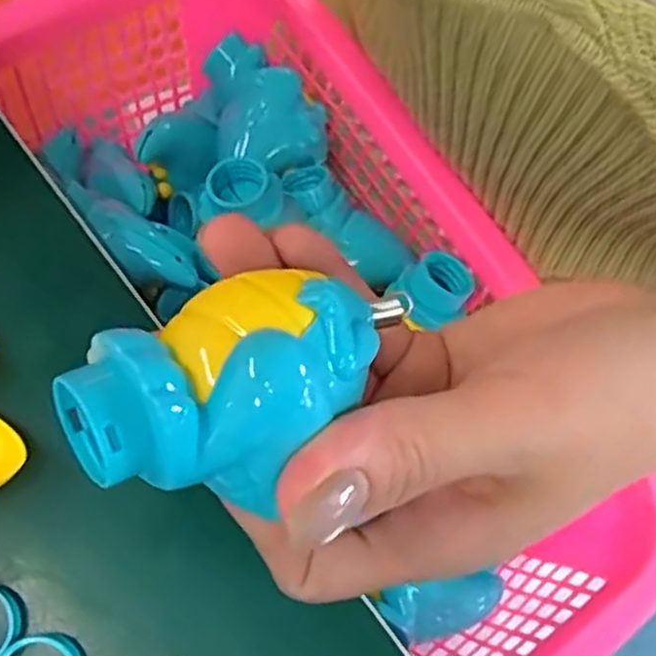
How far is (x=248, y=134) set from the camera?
1.148 ft

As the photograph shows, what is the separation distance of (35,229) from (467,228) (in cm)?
17.9

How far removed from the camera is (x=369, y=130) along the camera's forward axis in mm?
349

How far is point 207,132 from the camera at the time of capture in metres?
0.36

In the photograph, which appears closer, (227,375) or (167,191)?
(227,375)

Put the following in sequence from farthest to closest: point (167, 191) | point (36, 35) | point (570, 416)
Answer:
point (167, 191), point (36, 35), point (570, 416)

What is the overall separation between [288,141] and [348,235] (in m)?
0.05

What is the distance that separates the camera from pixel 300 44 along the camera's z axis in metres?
0.36

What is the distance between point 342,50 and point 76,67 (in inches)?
4.80

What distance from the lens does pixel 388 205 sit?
0.36 metres

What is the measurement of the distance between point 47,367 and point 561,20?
0.19 m

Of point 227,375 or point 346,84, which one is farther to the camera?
point 346,84

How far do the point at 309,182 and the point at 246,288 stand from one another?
21.4 cm

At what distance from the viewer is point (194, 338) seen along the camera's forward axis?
0.15 m

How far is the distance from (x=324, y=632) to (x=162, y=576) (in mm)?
61

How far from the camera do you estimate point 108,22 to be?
34.7 centimetres

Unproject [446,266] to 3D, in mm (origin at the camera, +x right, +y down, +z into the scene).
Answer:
(50, -25, 326)

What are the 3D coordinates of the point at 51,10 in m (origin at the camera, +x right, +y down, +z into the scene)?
(-0.117, -0.132, 0.326)

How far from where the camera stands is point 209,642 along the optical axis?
0.815 ft

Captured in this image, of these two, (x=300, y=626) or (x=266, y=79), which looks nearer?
(x=300, y=626)

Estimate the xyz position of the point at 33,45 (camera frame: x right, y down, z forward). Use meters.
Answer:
(-0.127, -0.120, 0.330)

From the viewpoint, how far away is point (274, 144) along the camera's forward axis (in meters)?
0.35

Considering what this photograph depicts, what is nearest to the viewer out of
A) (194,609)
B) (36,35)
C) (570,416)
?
(570,416)
